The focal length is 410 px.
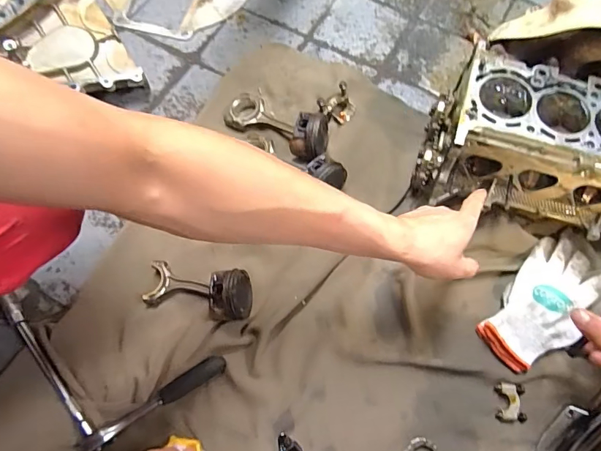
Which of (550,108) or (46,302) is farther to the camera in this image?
(46,302)

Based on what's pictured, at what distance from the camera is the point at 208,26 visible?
0.80 metres

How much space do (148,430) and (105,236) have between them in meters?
0.29

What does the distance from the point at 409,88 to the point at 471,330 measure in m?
0.43

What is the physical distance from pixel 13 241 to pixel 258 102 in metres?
0.42

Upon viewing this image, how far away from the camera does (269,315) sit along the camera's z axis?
578mm

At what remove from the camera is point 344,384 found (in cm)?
53.9

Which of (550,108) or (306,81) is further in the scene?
(306,81)

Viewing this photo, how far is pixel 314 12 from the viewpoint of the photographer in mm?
806

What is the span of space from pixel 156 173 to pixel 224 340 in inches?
12.70

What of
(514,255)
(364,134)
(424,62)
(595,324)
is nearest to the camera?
(595,324)

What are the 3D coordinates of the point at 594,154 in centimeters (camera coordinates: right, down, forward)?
(35.3, -8.4, 47.6)

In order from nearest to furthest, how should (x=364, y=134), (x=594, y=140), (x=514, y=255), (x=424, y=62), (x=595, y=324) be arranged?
1. (x=595, y=324)
2. (x=594, y=140)
3. (x=514, y=255)
4. (x=364, y=134)
5. (x=424, y=62)

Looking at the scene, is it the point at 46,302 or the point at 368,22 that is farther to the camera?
the point at 368,22

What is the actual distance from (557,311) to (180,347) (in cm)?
51.2

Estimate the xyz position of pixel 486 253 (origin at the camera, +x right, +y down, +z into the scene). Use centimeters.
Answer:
(28.1, 4.3, 59.9)

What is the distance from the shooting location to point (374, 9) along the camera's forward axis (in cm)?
80.2

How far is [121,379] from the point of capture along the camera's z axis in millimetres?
544

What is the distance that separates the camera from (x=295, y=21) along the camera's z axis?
0.80 m

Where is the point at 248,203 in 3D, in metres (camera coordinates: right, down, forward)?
(-0.041, -0.017, 0.341)

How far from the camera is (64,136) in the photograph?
9.46 inches

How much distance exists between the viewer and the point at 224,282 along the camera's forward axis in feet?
1.79

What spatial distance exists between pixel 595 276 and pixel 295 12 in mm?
681
